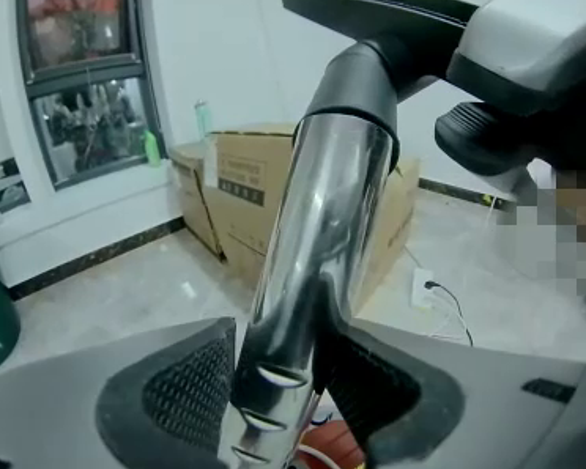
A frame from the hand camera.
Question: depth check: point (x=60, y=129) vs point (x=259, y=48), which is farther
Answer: Point (x=259, y=48) sits farther back.

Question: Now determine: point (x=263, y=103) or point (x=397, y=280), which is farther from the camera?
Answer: The more distant is point (x=263, y=103).

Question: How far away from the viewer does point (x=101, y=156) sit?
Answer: It's about 118 cm away.

